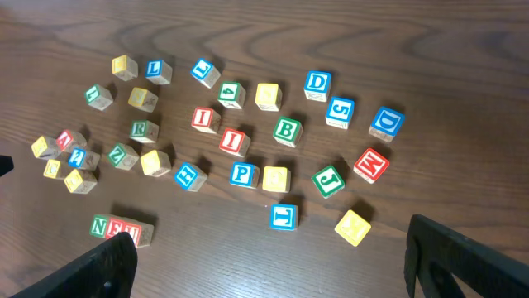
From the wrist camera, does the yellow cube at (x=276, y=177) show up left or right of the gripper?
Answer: Right.
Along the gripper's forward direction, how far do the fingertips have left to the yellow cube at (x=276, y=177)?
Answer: ~0.227 m.
